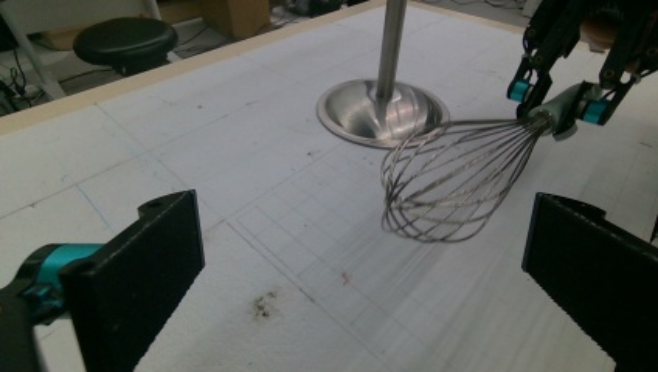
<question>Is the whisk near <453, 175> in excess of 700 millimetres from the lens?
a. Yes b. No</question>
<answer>b.</answer>
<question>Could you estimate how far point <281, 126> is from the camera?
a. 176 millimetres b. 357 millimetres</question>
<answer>b.</answer>
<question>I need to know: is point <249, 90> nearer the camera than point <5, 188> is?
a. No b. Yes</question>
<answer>a.</answer>
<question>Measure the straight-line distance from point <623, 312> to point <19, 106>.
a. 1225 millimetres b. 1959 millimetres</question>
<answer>b.</answer>
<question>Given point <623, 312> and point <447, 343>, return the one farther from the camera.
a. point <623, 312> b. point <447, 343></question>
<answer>b.</answer>
